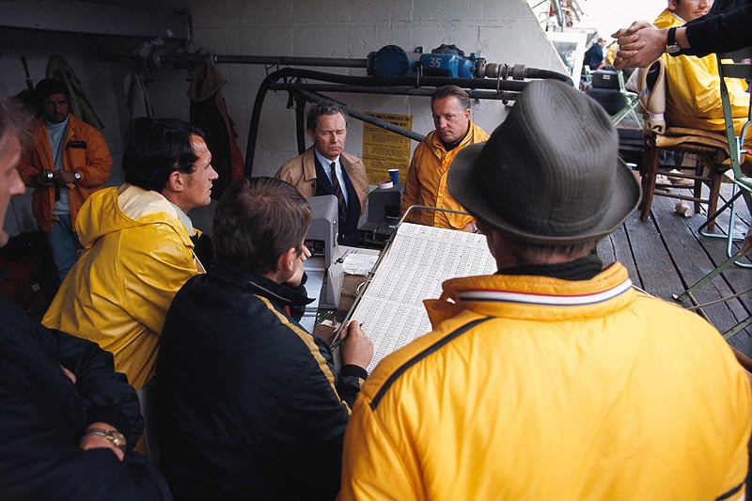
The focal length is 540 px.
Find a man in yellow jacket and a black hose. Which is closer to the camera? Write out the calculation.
Man in yellow jacket: at (136, 246), depth: about 140.0 cm
Black hose: at (381, 87), depth: about 307.5 cm
Compare the depths: 140.0 < 307.5
Closer: man in yellow jacket
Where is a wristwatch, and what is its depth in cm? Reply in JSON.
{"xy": [108, 436], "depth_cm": 98.2}
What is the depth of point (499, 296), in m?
0.791
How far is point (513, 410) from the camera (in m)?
0.748
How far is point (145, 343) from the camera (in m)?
1.505
